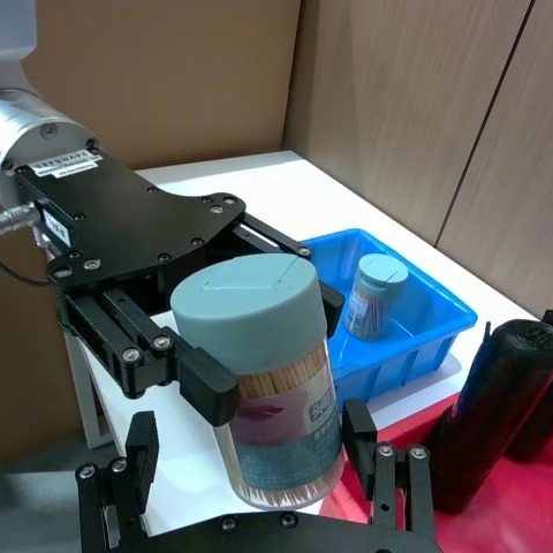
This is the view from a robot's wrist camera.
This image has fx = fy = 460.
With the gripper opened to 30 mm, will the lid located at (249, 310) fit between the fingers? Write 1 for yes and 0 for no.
0
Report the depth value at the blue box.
461 mm
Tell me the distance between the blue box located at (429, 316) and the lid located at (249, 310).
384 mm
